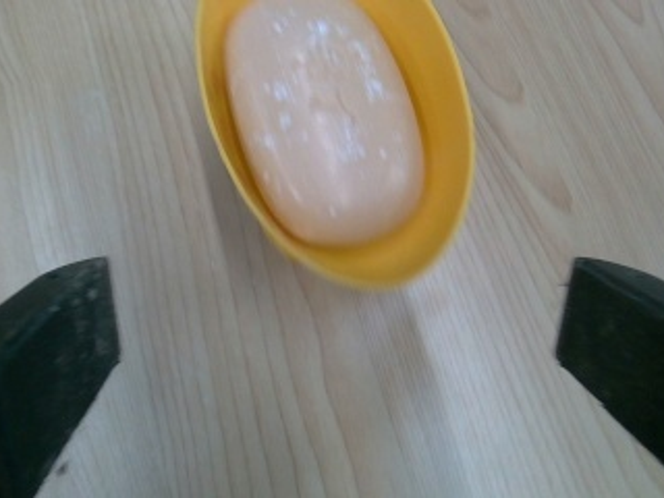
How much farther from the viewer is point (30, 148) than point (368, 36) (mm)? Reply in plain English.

From the camera, point (30, 148) is more distant than point (368, 36) by 29 mm.

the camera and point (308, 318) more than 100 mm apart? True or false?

True.

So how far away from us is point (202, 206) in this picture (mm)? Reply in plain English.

Point (202, 206) lies at roughly 182 mm from the camera.

